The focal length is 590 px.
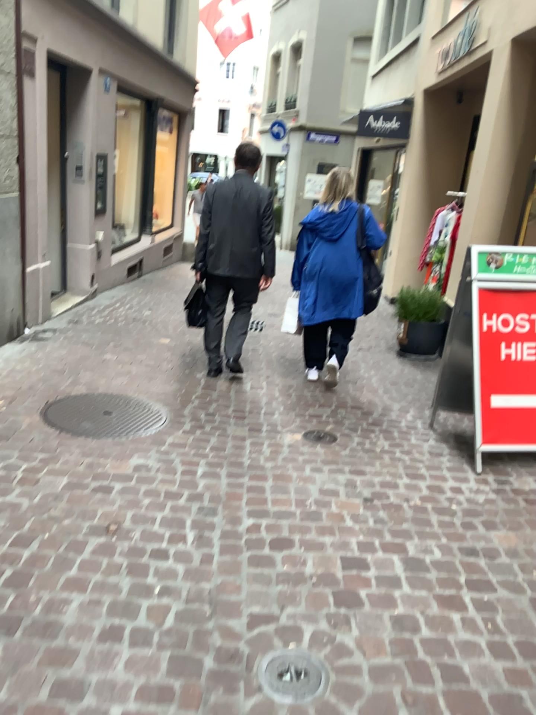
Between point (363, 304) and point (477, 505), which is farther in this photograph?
point (363, 304)

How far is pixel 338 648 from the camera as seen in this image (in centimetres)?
179

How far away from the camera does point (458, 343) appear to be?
3.56 meters

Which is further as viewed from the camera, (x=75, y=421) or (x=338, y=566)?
(x=75, y=421)

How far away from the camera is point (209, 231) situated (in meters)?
4.09

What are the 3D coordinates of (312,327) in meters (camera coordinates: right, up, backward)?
(0.34, 0.17, -4.34)

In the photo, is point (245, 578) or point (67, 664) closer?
point (67, 664)

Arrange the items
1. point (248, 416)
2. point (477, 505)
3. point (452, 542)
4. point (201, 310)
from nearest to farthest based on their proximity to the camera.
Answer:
1. point (452, 542)
2. point (477, 505)
3. point (248, 416)
4. point (201, 310)

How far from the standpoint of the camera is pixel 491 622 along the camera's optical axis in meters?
1.93

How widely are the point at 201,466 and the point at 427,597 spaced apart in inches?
50.2

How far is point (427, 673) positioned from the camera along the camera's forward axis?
171cm

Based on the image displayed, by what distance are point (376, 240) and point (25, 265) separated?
2748mm

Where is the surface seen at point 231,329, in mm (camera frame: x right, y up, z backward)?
(-259, 148, -4340)

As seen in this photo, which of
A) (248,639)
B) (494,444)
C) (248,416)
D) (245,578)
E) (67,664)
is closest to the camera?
(67,664)

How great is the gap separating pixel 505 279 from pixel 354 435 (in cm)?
121

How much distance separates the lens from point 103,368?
4223 mm

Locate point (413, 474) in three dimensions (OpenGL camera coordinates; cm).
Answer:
(74, -64, -300)

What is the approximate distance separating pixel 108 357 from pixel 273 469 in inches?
80.5

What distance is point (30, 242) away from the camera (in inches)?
187

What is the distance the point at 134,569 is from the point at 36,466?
92cm

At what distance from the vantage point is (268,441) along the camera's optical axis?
329cm

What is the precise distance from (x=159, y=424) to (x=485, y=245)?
2.10 meters

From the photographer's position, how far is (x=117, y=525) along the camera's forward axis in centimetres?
232
